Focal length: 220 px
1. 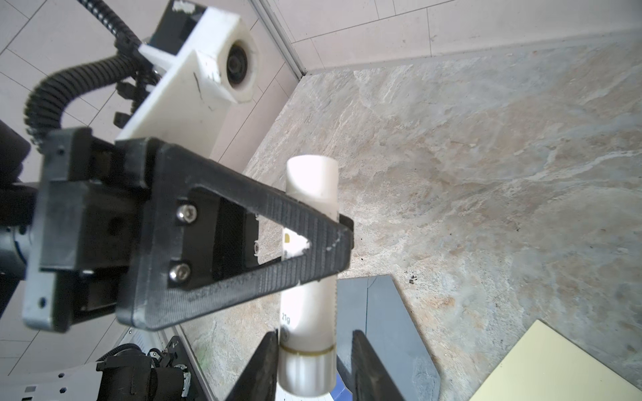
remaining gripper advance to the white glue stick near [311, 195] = 27 mm
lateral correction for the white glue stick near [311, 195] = right: 2 mm
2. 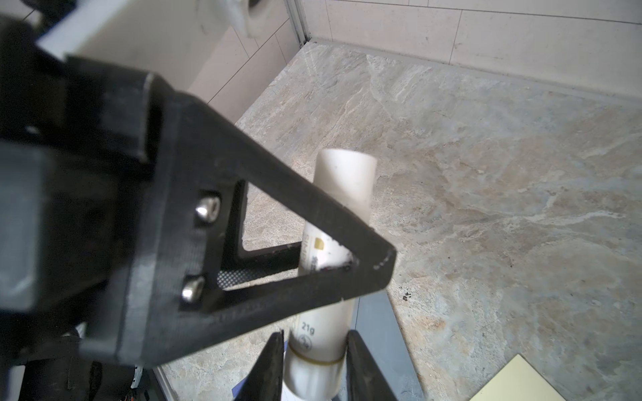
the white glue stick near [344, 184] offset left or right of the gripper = right: 14 mm
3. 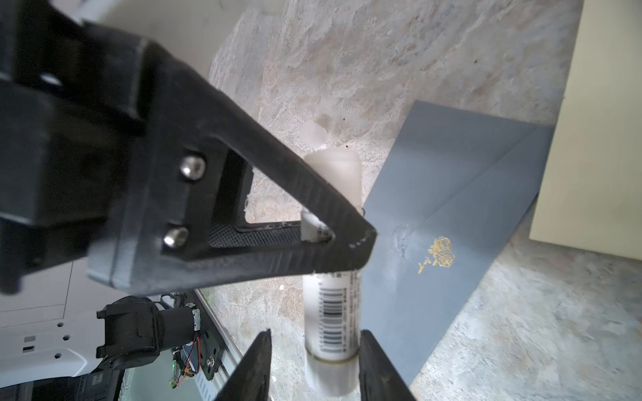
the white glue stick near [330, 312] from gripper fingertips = 20 mm
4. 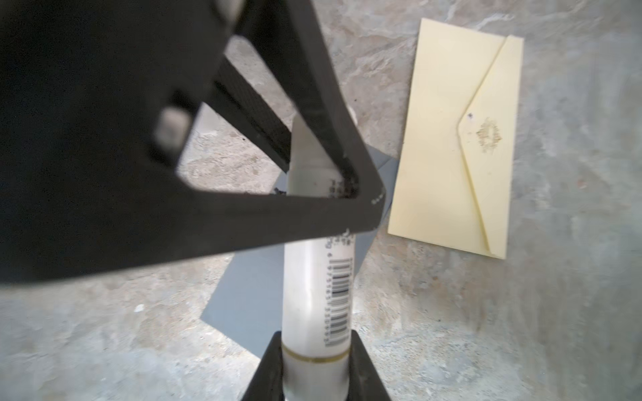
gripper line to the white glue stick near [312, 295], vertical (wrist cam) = up: 35 mm
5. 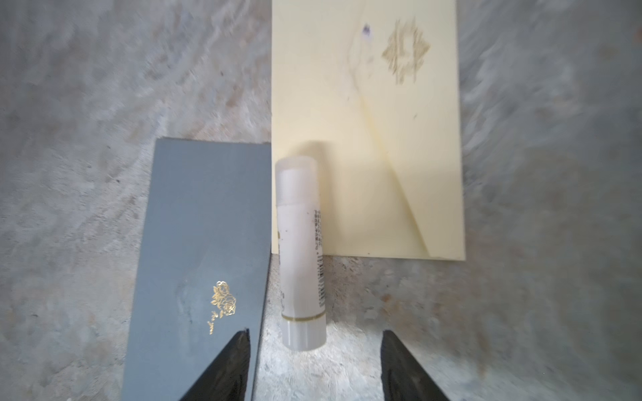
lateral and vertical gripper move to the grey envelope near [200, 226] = left: 77 mm, then up: 7 mm
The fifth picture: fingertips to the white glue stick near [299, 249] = left: 4 mm, then up: 16 mm, then forward: 42 mm
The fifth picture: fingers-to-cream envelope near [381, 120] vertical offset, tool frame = up: 75 mm
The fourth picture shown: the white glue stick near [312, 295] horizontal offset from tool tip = right: 2 mm
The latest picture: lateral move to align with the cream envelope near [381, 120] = right: 44 mm
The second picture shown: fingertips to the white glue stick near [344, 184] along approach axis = 17 mm
